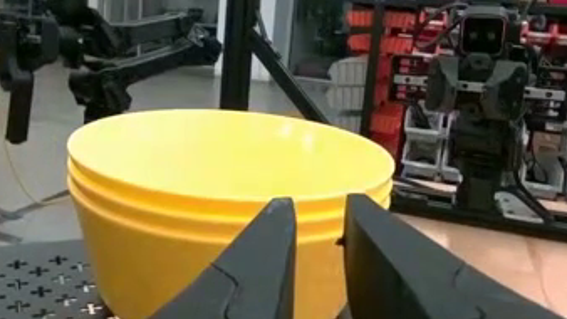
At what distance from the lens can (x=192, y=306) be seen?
0.209ft

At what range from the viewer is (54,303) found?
1.475ft

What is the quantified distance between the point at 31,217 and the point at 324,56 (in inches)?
127.86

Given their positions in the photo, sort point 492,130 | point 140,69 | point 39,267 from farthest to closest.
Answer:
point 140,69, point 492,130, point 39,267

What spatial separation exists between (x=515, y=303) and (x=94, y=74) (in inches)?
35.16

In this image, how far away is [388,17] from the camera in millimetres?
2912

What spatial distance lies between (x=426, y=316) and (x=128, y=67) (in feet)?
2.917

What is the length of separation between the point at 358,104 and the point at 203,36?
86.12 inches

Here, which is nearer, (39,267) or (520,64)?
(39,267)

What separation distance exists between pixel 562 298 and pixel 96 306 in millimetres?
462

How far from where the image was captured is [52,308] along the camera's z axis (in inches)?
17.37

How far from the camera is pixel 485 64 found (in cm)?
58.1

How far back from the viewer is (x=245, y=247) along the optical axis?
8.1 centimetres

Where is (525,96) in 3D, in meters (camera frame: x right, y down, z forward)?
(0.255, -0.067, 0.573)

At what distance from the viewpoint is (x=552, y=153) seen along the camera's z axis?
7.669 ft

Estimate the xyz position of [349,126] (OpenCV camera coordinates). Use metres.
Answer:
(0.385, -0.196, 3.177)

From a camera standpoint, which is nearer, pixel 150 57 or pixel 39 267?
pixel 39 267

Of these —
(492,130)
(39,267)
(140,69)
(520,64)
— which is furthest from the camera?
(140,69)

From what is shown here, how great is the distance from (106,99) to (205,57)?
211 mm

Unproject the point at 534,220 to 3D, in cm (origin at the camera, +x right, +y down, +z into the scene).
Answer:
(33.8, 8.2, 74.6)

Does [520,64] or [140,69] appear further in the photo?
[140,69]

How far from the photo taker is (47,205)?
3099 mm

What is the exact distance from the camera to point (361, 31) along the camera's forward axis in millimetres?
3112
